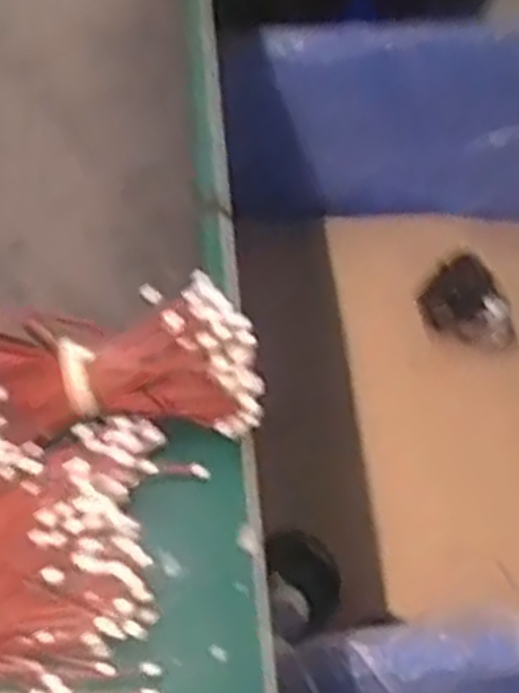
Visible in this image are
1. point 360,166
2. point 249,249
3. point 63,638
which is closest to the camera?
point 63,638

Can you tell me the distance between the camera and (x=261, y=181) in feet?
2.82

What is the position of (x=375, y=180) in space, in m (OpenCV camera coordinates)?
(0.109, -0.155, 0.948)

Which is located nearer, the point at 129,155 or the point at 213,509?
the point at 213,509

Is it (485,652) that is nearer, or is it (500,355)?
(485,652)

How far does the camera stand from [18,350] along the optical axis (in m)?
0.40

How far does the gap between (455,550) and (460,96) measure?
1.330ft

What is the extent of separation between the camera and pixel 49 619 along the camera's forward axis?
0.35m

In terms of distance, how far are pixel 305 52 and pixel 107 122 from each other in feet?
1.22

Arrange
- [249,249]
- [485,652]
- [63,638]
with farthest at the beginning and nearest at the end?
[249,249], [485,652], [63,638]

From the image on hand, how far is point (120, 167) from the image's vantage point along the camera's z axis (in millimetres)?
505

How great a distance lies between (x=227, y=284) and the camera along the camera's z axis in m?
0.47

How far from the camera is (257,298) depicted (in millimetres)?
841

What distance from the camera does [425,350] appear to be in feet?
2.94

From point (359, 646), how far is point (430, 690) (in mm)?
47

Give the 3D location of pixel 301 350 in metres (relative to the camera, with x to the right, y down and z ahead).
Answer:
(0.036, 0.004, 0.851)

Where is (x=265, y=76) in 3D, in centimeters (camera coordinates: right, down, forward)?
(0.5, -22.3, 84.7)

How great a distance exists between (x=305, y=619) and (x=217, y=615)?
1.028 ft

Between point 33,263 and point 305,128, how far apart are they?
1.562ft

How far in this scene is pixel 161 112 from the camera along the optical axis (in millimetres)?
519

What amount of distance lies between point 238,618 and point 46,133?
28.7cm

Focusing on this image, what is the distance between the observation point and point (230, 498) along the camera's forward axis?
1.303 feet
